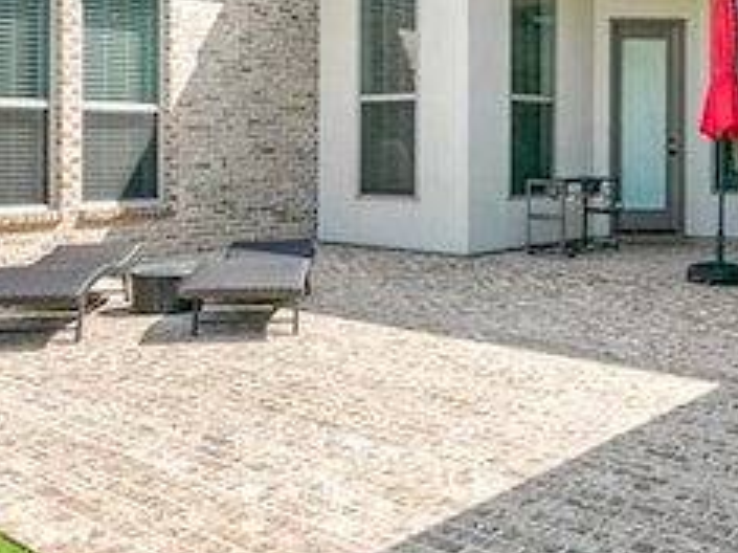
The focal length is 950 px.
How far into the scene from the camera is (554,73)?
35.4 ft

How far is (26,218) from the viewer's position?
28.3 ft

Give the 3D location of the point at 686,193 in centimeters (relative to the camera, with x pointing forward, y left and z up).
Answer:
(1154, -400, 105)

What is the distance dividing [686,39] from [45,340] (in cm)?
836

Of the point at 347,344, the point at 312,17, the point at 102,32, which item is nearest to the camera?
the point at 347,344

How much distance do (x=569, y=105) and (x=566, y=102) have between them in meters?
0.07

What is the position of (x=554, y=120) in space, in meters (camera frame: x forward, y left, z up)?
(10.80, -2.18, 1.82)

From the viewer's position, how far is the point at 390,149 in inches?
416

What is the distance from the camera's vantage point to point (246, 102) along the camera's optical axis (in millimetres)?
10263

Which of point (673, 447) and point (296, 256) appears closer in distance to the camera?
point (673, 447)

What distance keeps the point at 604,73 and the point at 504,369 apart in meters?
6.93

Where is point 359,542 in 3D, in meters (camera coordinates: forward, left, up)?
(3.21, 0.01, -0.83)

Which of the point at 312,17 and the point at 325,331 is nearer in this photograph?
the point at 325,331

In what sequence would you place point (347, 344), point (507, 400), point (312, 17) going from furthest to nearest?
1. point (312, 17)
2. point (347, 344)
3. point (507, 400)

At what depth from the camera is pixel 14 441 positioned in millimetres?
4369

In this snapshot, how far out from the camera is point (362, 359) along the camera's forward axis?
18.6ft

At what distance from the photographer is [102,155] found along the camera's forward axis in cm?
916

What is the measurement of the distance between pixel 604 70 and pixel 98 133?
5.91 meters

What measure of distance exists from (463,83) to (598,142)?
8.25 feet

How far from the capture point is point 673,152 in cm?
1142

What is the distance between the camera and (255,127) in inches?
409

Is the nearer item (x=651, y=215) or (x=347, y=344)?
(x=347, y=344)

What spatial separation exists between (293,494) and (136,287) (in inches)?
152
